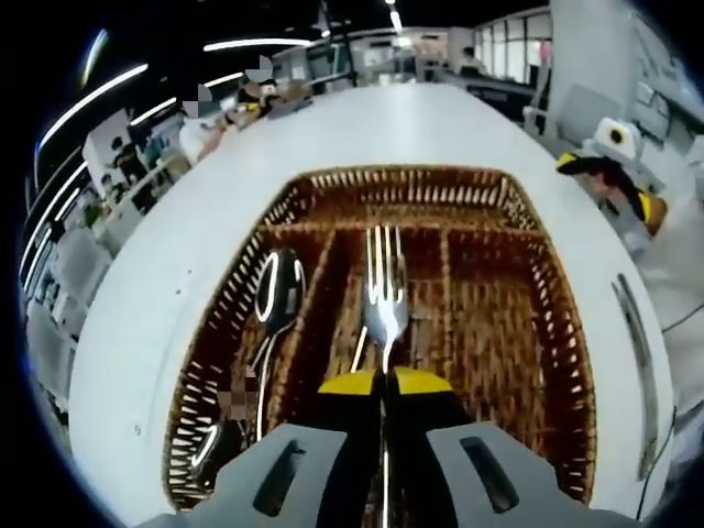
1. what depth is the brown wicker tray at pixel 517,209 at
7.4 in
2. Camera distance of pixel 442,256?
5.8 in
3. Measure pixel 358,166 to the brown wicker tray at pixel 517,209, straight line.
6.7 in
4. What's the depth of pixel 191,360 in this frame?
4.7 in
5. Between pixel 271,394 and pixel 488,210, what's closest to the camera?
Pixel 271,394
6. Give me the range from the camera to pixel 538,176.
11.0 in
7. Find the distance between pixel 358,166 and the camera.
9.2 in
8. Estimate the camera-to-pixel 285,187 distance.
9.2 in
